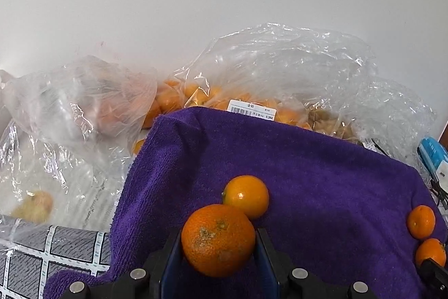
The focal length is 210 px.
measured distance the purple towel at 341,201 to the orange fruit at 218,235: 15 centimeters
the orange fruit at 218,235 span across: 4 centimeters
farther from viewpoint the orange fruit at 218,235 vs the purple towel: the purple towel
